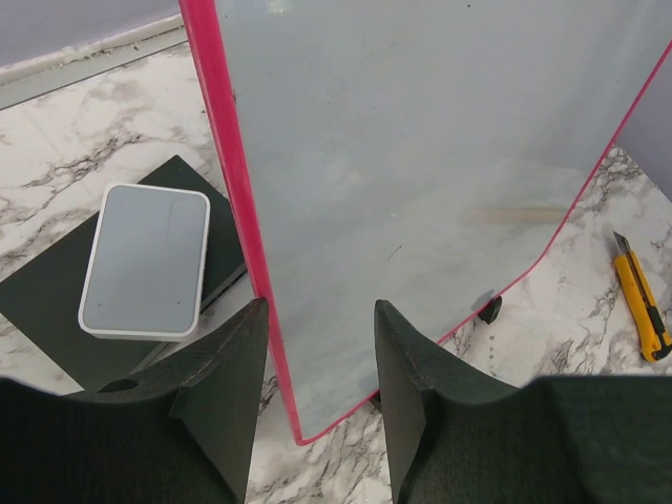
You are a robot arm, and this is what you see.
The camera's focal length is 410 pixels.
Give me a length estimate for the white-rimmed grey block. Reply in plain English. Looks like 0.104 meters.
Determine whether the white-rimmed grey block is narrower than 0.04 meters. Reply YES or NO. NO
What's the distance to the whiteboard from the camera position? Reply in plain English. Depth: 0.151 meters.
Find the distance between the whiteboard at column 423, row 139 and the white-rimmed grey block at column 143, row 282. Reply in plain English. It's about 0.202 meters.
